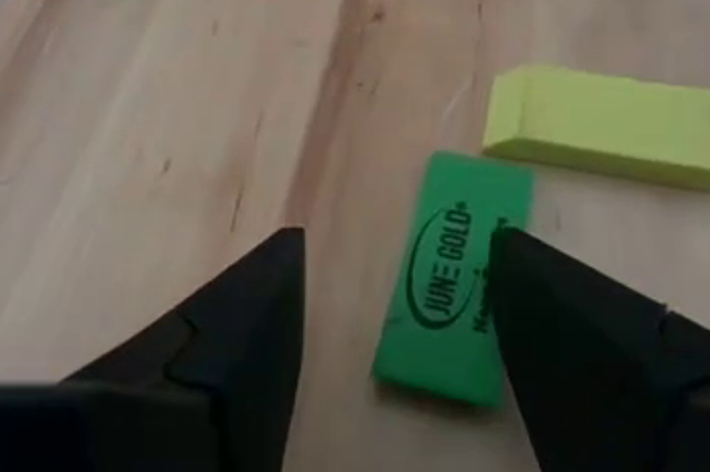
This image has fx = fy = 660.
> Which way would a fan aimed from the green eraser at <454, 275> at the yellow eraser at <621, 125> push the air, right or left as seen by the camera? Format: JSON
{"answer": "right"}
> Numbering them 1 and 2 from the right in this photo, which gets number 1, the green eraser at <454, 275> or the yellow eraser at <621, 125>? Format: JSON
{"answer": "the yellow eraser"}
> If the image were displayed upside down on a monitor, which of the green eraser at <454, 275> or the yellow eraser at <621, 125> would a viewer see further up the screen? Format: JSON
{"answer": "the green eraser"}
